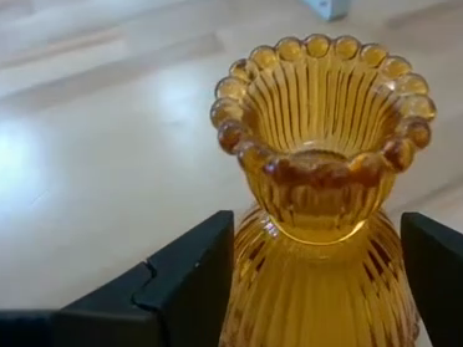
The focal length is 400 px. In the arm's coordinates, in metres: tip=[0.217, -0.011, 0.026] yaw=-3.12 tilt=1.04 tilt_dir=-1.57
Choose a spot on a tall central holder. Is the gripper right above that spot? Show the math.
Tall central holder: at (324, 111)
Where the gripper would land: (319, 228)
Offset right in the picture ≈ 0.002 m
Offset up in the picture ≈ 0.030 m
Picture right, in the arm's axes = (cos(yaw), sin(yaw)) = (cos(-3.12), sin(-3.12)) = (-1.000, -0.022)
Picture up, in the arm's axes = (-sin(yaw), cos(yaw)) = (0.022, -1.000)
Move = offset right × picture right + offset up × picture up = 0.002 × (-1.000, -0.022) + 0.030 × (0.022, -1.000) = (-0.001, -0.030) m
Target = tip + move = (0.217, -0.011) + (-0.001, -0.030) = (0.216, -0.041) m
Distance to move = √((-0.001)² + (-0.030)²) = 0.030 m
Lined up (within 0.02 m)? 0.030 ≥ 0.02, so no
